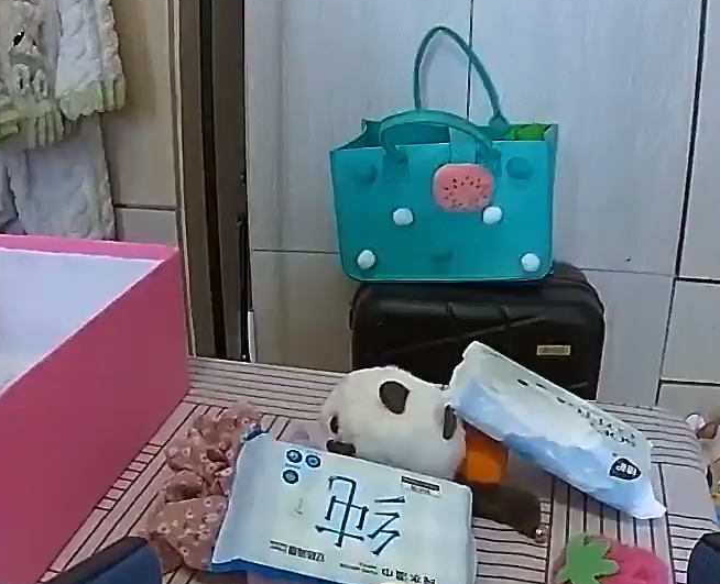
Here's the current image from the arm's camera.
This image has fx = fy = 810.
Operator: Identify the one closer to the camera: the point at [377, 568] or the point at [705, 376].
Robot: point at [377, 568]
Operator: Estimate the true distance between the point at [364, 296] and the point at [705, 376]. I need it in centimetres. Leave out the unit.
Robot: 62.2
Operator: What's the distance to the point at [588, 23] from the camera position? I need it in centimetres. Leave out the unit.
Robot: 115.9
